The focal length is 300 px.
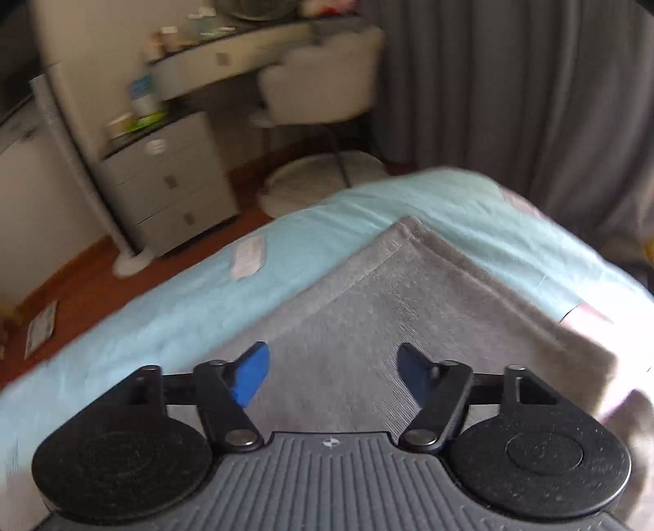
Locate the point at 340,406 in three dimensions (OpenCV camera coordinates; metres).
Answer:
(0.006, 0.080, 0.182)

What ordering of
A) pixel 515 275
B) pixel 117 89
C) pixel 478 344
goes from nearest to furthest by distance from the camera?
pixel 478 344 < pixel 515 275 < pixel 117 89

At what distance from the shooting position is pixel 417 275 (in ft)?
0.811

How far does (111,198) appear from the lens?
982 millimetres

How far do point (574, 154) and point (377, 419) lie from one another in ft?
2.840

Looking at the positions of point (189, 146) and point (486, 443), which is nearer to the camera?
point (486, 443)

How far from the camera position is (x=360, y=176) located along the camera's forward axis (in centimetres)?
130.0

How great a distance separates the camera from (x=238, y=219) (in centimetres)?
125.2

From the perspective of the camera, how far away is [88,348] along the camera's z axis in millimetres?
257

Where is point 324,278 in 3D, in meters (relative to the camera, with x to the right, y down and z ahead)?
(-0.006, -0.001, 0.260)

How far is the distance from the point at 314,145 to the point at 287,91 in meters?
0.686

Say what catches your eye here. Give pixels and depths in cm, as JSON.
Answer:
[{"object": "pants", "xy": [405, 229], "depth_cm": 28.5}, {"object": "blue cover", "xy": [286, 253], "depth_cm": 31.1}, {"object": "chair", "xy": [323, 90], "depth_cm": 84.6}]

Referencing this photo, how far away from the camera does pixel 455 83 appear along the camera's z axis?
863 millimetres

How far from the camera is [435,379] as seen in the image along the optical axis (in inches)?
3.44

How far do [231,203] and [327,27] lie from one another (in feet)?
2.706

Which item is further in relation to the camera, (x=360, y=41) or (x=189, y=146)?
(x=189, y=146)

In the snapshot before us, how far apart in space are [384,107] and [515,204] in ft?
3.685

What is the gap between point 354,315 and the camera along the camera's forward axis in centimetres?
23.1
